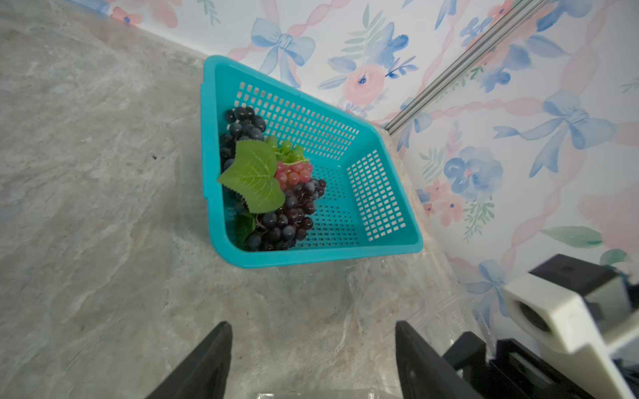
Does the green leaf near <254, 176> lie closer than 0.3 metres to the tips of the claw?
yep
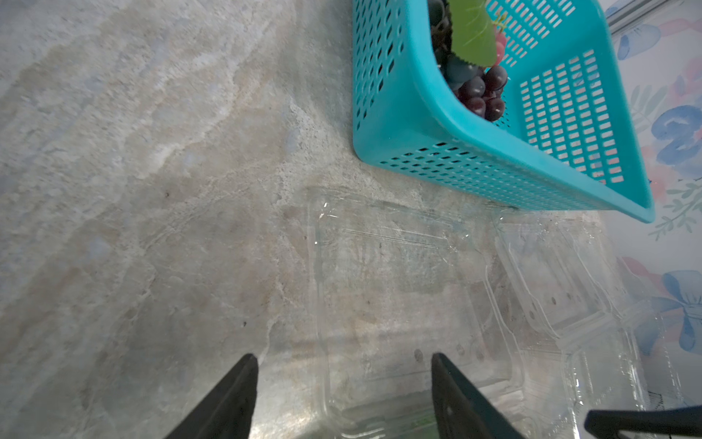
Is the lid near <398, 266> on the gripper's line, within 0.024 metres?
nope
